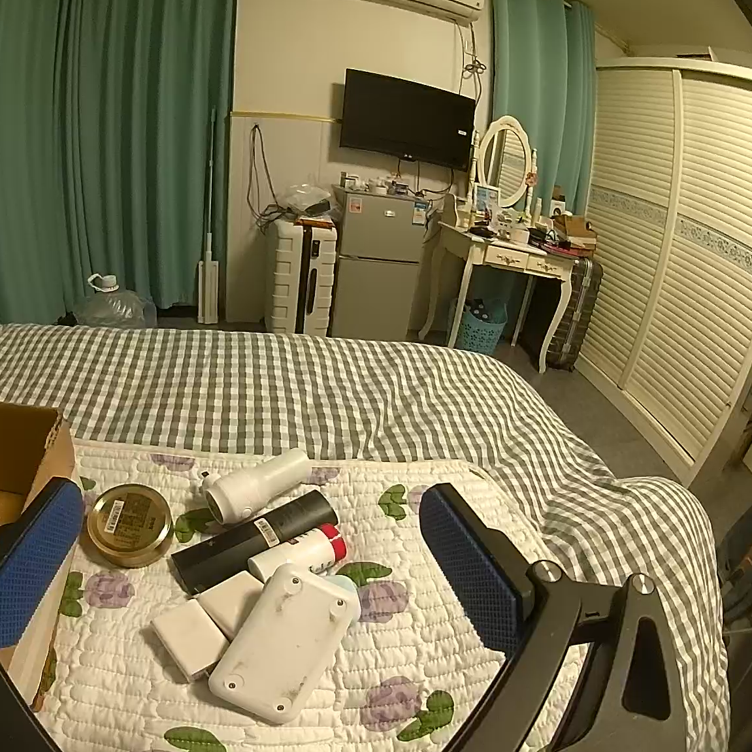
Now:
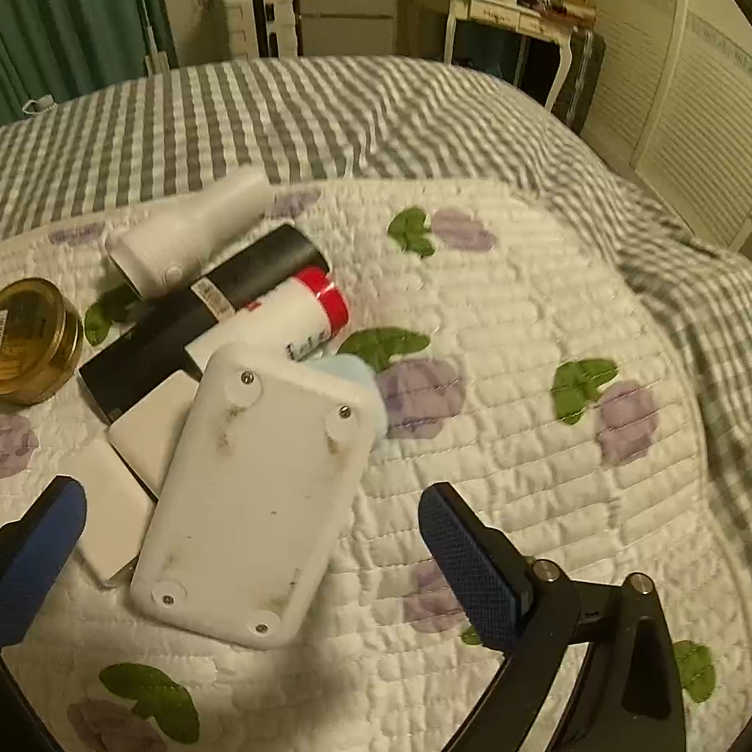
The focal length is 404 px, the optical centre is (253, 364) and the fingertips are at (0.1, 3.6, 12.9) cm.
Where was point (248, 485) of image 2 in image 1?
[287, 632]
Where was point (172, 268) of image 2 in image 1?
[246, 509]
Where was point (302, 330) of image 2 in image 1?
[319, 559]
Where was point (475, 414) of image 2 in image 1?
[413, 612]
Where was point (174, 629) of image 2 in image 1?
[225, 707]
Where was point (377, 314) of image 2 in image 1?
[363, 554]
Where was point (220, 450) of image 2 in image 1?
[277, 613]
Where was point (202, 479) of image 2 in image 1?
[266, 626]
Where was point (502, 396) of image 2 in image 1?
[431, 603]
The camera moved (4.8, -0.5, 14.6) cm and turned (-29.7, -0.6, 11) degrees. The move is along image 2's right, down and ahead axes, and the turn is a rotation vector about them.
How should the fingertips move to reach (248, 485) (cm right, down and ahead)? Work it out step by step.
Match in image 1: (287, 632)
Lens distortion: too large to triangulate
Depth by eye ~ 13.5 cm
Right of the camera ~ -0.2 cm
Down from the camera ~ 4.2 cm
From the fingertips = (right, down, depth) - fingertips = (-0.2, 4.2, 13.5) - (0.1, 3.6, 12.9) = (-0.3, 0.6, 0.6) cm
Between the fingers? yes
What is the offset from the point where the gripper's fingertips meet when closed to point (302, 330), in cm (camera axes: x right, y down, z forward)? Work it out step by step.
Match in image 1: (319, 559)
Lens distortion: too large to triangulate
Depth by eye ~ 19.1 cm
Right of the camera = (x - centre x) * depth / focal length = (302 - 253) * 19.1 / 404 = 2.3 cm
Down from the camera = (y - centre y) * depth / focal length = (330 - 364) * 19.1 / 404 = -1.6 cm
From the fingertips = (right, down, depth) - fingertips = (2.3, -1.6, 19.1) - (0.1, 3.6, 12.9) = (2.2, -5.2, 6.2) cm
Between the fingers? no
